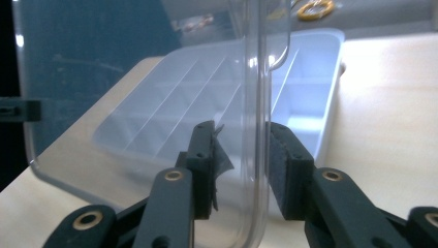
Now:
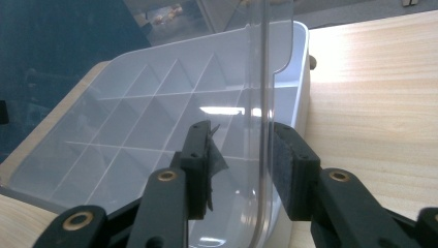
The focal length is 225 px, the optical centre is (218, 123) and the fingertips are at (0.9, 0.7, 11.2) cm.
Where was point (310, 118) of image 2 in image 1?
[337, 119]
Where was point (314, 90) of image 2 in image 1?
[345, 94]
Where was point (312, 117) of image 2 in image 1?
[340, 118]
